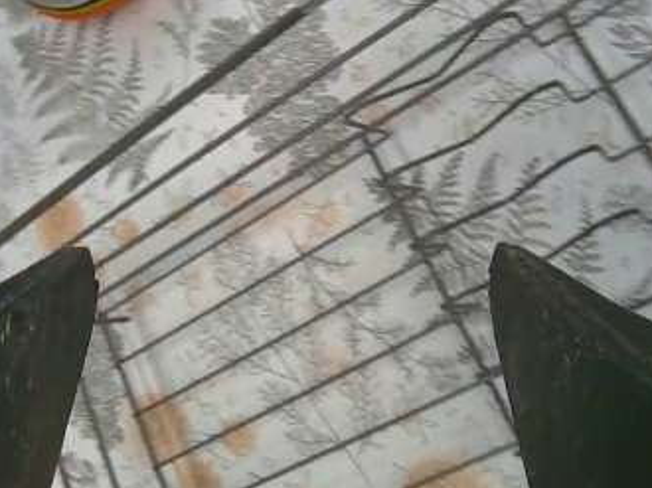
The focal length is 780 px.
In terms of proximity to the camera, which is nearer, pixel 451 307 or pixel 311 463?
pixel 451 307

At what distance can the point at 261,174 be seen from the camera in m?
0.436

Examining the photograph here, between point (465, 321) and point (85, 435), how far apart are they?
0.820ft

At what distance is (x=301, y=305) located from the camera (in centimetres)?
42.5

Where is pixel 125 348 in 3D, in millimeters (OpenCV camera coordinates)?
(-122, 63, 474)

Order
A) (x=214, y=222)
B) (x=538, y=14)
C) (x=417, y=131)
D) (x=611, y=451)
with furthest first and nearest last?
(x=214, y=222)
(x=417, y=131)
(x=538, y=14)
(x=611, y=451)

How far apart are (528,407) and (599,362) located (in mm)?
34

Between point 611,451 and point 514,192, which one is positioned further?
point 514,192

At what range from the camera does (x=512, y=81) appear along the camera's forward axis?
1.238 ft

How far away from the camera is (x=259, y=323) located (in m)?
0.435

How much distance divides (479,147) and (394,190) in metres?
0.049

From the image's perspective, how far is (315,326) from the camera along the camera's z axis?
16.56 inches

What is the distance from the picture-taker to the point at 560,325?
0.113 metres

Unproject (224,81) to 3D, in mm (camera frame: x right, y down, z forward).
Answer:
(-60, -95, 447)

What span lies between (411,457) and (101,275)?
218 mm

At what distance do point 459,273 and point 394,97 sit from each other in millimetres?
97

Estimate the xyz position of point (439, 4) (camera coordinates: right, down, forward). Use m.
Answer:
(0.059, -0.123, 0.393)

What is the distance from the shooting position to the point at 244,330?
43.9cm

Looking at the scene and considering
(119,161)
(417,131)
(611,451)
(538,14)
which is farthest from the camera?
(119,161)

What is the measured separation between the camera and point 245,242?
44.0cm

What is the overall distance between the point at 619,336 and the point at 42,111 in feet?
1.565

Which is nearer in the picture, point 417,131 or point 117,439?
point 417,131

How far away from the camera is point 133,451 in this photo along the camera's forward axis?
0.470 meters
